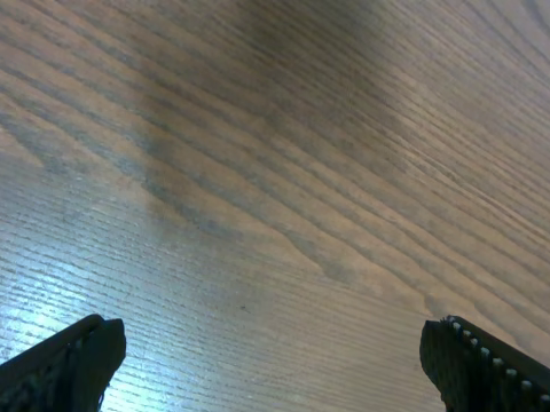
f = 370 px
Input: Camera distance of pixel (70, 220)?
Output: 7.2 inches
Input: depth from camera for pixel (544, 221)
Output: 11.0 inches
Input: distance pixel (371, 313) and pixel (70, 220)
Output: 7.3 inches
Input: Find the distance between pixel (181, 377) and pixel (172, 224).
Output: 3.4 inches
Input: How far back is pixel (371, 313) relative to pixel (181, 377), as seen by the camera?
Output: 1.3 inches
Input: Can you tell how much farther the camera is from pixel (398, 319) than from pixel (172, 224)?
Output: 1.9 inches
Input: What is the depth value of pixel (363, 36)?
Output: 8.8 inches
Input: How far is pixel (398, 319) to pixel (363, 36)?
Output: 7.2 inches
